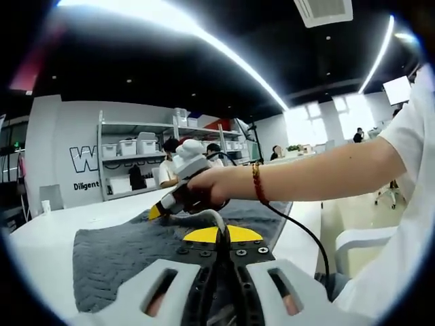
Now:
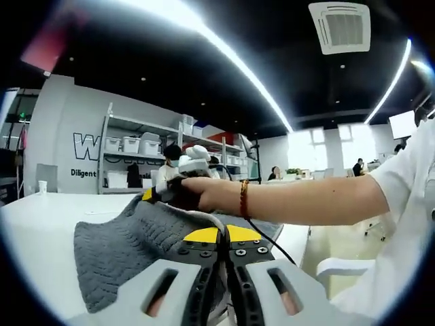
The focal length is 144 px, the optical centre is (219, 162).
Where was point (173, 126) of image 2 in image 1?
[167, 121]
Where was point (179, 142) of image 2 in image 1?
[175, 136]
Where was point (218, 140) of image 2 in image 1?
[215, 128]
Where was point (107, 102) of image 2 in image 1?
[97, 111]
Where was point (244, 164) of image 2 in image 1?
[244, 147]
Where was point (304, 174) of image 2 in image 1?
[305, 149]
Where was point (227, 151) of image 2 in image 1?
[225, 138]
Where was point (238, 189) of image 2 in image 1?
moved
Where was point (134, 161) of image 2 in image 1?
[134, 163]
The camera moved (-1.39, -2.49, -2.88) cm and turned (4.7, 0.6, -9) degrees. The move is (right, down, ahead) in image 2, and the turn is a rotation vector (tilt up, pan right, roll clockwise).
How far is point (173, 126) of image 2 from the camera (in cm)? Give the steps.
Same point in image 1: (167, 121)
Lens distortion: small
Corrected for the turn = (167, 121) rotated by (-4.7, -0.6, 9) degrees = (172, 126)
Shift in x = 172 − 173 = -1 px, too small to triangulate
Depth ≈ 325.3 cm
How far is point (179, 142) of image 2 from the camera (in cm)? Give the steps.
Same point in image 1: (175, 136)
Lens distortion: small
Corrected for the turn = (175, 136) rotated by (-4.7, -0.6, 9) degrees = (178, 141)
Shift in x = 178 − 179 = -1 px, too small to triangulate
Depth ≈ 271.7 cm
